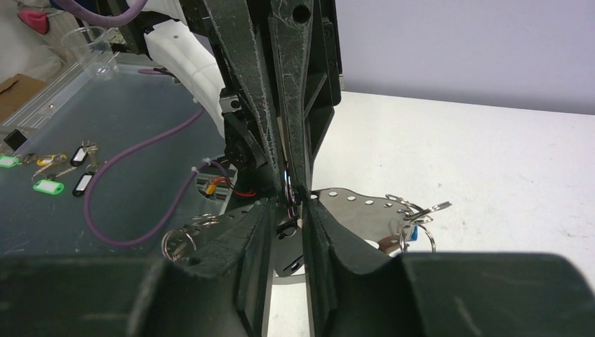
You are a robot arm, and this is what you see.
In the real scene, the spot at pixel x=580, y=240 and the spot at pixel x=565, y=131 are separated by 0.245 meters, point to point.
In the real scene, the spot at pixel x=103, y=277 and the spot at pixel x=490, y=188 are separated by 0.565 meters, point to point.
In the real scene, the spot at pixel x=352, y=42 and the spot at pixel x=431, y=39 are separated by 0.144 meters, point to point.
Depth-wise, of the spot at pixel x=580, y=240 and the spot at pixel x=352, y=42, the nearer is the spot at pixel x=580, y=240.
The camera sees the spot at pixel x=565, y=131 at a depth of 0.567 meters.
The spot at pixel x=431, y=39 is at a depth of 0.560 meters.
